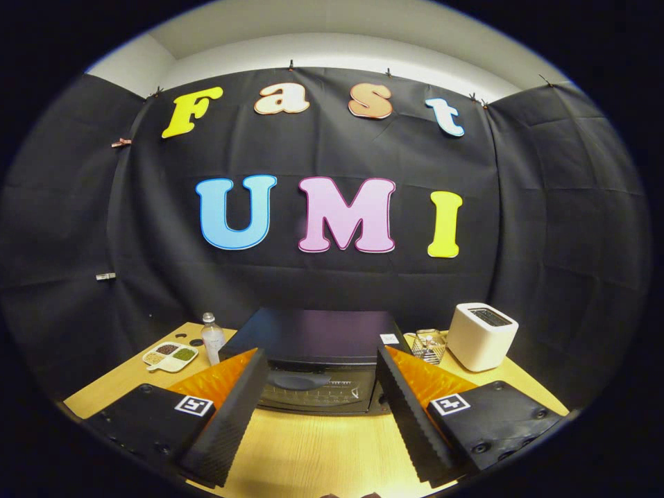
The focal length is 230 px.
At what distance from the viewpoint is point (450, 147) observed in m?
0.849

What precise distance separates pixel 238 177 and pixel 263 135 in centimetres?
22.0

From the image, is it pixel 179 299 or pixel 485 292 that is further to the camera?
pixel 485 292

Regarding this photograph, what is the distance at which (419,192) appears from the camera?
0.839 metres

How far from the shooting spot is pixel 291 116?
30.28 inches

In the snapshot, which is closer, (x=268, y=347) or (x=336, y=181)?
(x=268, y=347)

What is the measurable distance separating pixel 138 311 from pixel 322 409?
89.6 centimetres

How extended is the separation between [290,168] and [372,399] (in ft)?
2.725

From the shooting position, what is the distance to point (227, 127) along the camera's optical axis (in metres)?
0.740

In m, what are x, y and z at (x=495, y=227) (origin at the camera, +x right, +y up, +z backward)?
(0.788, 0.130, -0.888)

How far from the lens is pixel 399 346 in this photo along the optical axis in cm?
33.4

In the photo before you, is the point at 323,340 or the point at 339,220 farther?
the point at 339,220

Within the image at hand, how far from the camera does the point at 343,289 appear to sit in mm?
821

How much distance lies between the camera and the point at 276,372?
286mm

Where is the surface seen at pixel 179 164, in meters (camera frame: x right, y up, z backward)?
(-0.626, 0.413, -0.727)

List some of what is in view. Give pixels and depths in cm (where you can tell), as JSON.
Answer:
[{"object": "clear water bottle", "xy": [212, 338]}, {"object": "dark handle", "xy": [298, 381], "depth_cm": 27.6}, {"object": "black toaster oven", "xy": [315, 346], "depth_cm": 33.8}, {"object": "small wire basket", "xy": [428, 345]}, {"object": "white toaster", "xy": [481, 335], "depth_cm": 41.9}]

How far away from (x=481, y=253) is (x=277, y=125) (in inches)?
42.43

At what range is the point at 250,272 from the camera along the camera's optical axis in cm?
78.9
